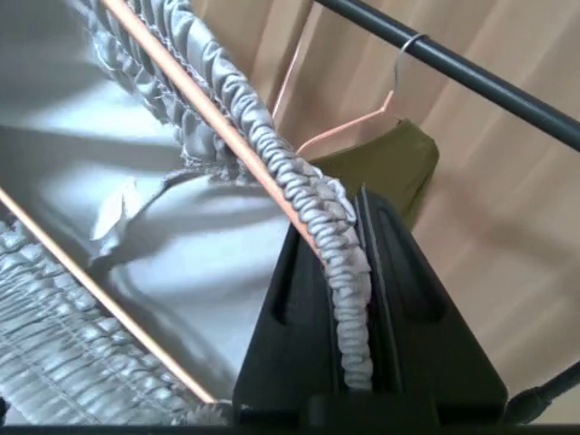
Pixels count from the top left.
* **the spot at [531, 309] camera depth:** 70.3 cm
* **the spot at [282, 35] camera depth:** 64.1 cm
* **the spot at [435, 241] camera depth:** 73.3 cm
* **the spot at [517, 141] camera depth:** 58.1 cm
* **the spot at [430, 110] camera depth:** 62.3 cm
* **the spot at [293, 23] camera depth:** 62.4 cm
